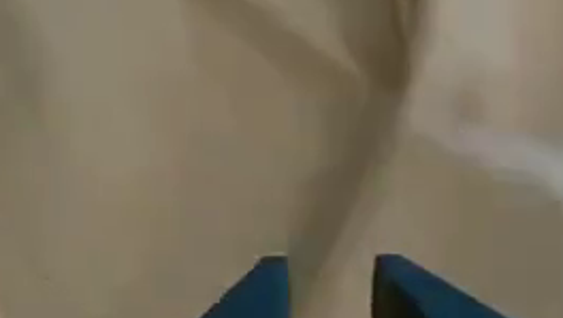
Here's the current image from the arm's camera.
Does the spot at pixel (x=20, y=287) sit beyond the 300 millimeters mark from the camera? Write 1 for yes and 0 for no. 0
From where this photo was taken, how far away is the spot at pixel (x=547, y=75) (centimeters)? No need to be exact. approx. 19 centimeters
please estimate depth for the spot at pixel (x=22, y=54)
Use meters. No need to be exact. approx. 0.22 meters
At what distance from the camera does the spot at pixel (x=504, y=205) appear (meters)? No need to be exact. approx. 0.18 meters
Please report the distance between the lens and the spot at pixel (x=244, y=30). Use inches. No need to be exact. approx. 8 inches
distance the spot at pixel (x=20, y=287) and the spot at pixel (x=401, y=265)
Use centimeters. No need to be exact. approx. 13 centimeters
